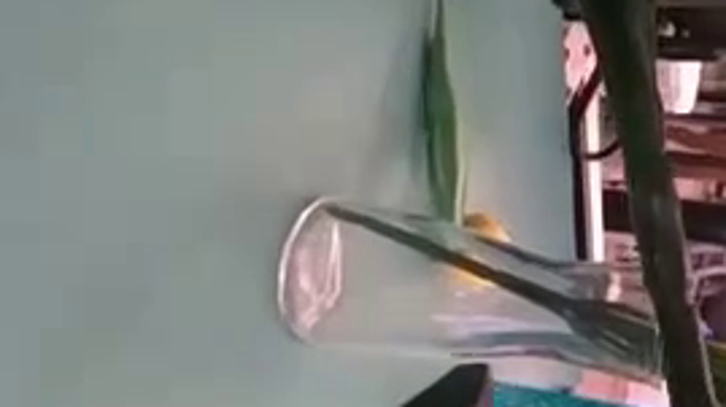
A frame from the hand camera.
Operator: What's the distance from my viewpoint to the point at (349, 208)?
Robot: About 14.5 inches.
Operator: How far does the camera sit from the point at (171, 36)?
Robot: About 10.7 inches.
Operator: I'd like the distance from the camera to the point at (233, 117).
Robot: About 12.0 inches.
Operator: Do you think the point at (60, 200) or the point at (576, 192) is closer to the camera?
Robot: The point at (60, 200).
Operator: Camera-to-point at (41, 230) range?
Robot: About 9.5 inches.
